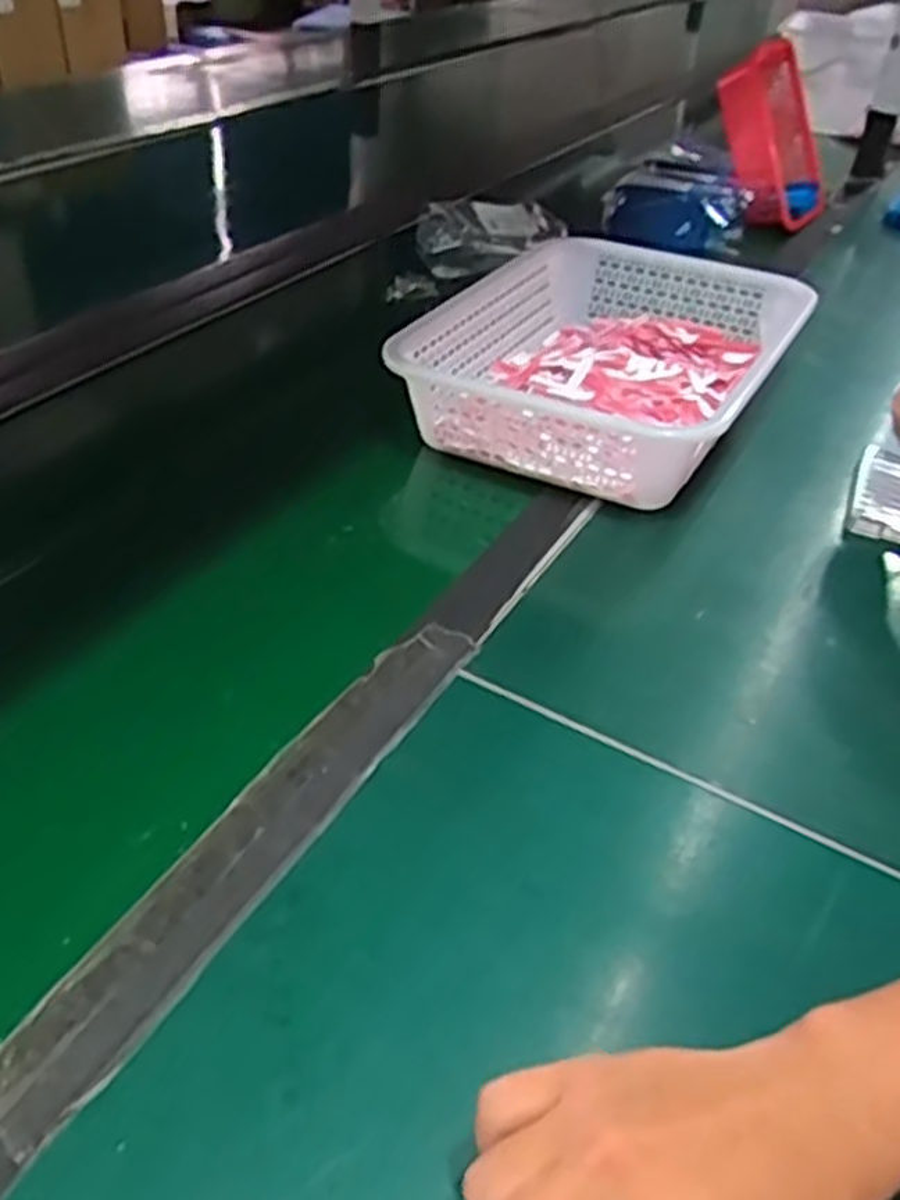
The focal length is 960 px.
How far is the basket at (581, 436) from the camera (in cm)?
81.5
